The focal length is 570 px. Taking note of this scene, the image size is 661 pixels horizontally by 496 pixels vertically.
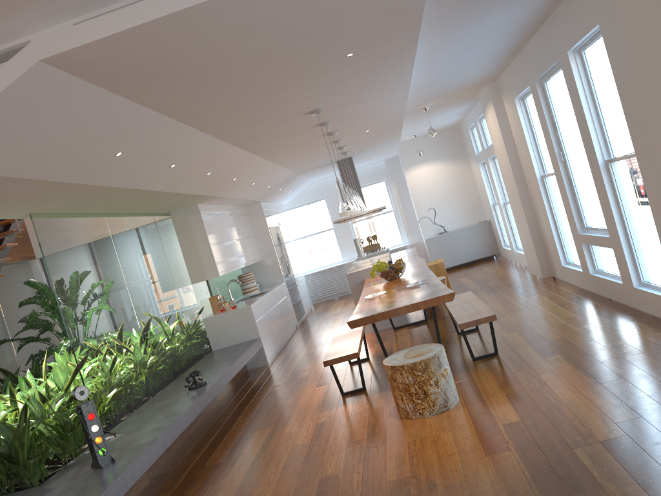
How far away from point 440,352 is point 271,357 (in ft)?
13.4

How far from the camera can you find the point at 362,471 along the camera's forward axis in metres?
3.46

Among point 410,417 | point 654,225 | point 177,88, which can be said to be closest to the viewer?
point 177,88

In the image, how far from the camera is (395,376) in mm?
4068

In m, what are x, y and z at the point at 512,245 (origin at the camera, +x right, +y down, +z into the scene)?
(3.09, -0.04, 9.69)

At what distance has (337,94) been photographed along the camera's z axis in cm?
483

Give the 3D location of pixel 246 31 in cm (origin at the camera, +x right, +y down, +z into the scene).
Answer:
(-42, -109, 288)

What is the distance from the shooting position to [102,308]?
5.22m

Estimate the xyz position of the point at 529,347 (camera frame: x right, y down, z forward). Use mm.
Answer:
(1705, 848, 4901)

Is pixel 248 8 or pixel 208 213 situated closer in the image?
pixel 248 8

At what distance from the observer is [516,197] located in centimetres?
782

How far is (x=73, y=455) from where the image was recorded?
14.0 feet

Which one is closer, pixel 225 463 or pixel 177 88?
pixel 177 88

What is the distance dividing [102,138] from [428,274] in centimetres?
361

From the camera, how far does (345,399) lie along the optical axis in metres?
4.98

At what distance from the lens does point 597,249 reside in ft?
19.3

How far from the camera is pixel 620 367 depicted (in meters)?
3.86

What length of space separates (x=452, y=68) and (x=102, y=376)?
4.54 m

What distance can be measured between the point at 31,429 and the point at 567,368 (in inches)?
162

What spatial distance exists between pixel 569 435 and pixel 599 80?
3.04 m

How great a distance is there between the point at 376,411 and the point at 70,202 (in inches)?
117

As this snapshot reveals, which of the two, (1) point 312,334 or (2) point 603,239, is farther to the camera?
(1) point 312,334

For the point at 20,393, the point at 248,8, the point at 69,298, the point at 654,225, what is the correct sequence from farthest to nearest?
the point at 20,393, the point at 69,298, the point at 654,225, the point at 248,8
